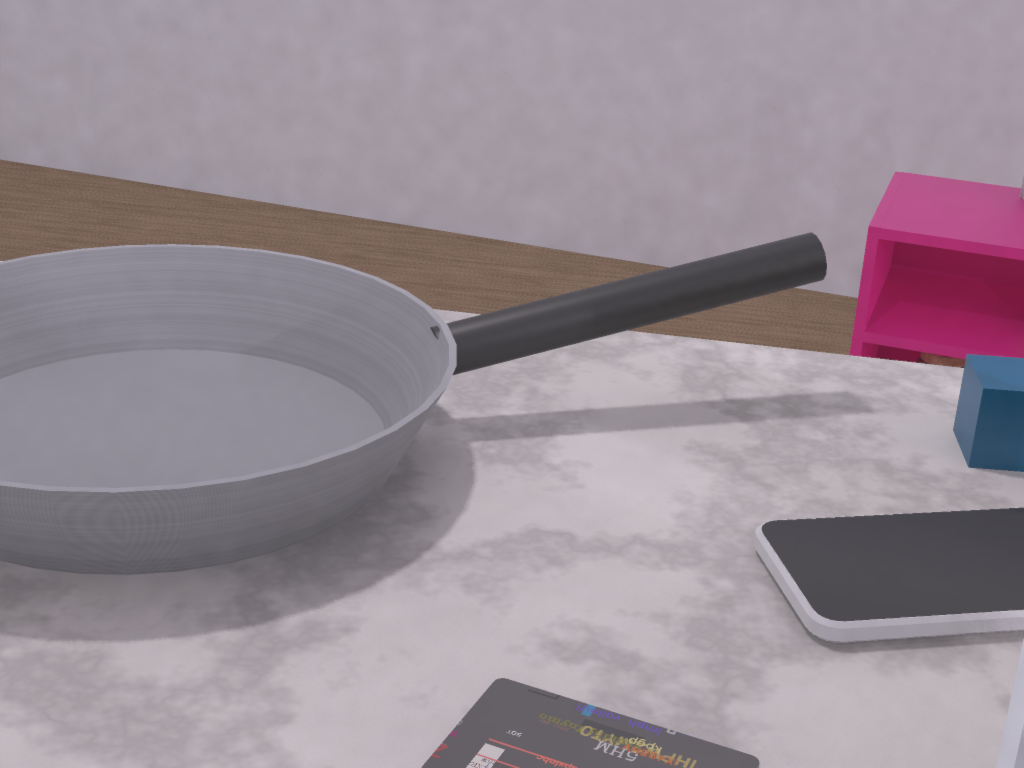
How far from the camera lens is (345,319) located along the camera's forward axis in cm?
68.3

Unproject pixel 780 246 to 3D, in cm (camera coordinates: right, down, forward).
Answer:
(11.5, -5.9, 66.2)

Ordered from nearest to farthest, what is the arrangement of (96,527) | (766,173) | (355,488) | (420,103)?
(96,527) < (355,488) < (766,173) < (420,103)

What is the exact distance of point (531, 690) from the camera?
1.573 ft

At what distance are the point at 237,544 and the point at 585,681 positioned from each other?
13.3 centimetres

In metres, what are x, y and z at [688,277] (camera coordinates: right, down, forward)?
(0.074, -0.045, 0.651)

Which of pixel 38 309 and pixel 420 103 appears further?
pixel 420 103

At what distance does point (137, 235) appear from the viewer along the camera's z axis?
3.686 meters

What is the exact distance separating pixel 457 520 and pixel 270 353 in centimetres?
16.2

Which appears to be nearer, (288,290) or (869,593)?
(869,593)

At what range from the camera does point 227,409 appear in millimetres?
646

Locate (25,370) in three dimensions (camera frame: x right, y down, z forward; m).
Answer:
(-0.212, -0.006, 0.672)

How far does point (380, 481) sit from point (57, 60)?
146.79 inches

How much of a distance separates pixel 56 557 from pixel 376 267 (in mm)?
3059

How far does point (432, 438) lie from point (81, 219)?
3.323 metres

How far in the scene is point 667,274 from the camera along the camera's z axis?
0.651 meters

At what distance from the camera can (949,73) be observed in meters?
3.276

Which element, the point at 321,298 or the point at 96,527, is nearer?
the point at 96,527

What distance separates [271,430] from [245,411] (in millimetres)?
21

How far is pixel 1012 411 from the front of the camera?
2.054 ft

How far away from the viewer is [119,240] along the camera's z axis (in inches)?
143.59

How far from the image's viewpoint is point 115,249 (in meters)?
0.700

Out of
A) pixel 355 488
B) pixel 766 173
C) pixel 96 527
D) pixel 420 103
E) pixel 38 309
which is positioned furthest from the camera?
pixel 420 103
